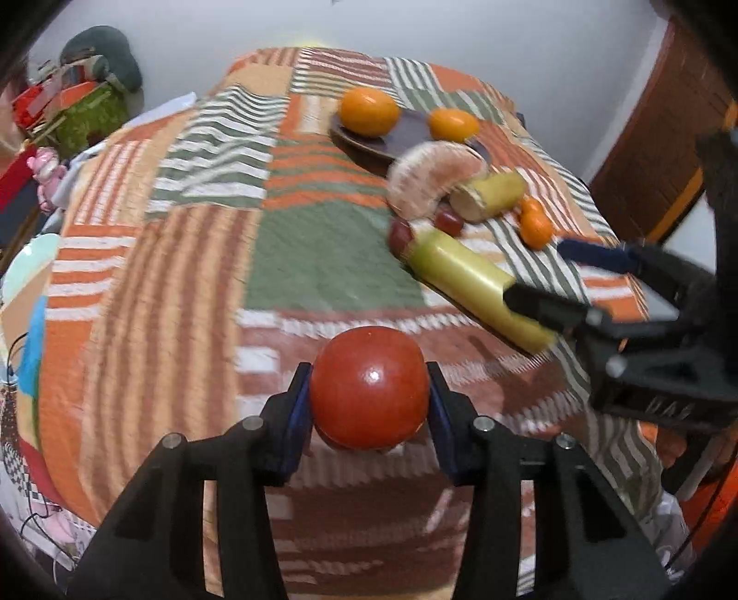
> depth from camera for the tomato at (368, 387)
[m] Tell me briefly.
The camera sees the tomato at (368, 387) at a depth of 0.087 m.
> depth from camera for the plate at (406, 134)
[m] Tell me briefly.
The camera sees the plate at (406, 134) at a depth of 0.300 m.
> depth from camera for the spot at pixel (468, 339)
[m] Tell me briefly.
The camera sees the spot at pixel (468, 339) at a depth of 0.163 m.
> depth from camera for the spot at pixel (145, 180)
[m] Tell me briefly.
The camera sees the spot at pixel (145, 180) at a depth of 0.189 m.
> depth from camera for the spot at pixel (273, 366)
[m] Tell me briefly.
The camera sees the spot at pixel (273, 366) at a depth of 0.131 m.
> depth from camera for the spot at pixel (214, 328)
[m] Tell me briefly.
The camera sees the spot at pixel (214, 328) at a depth of 0.137 m.
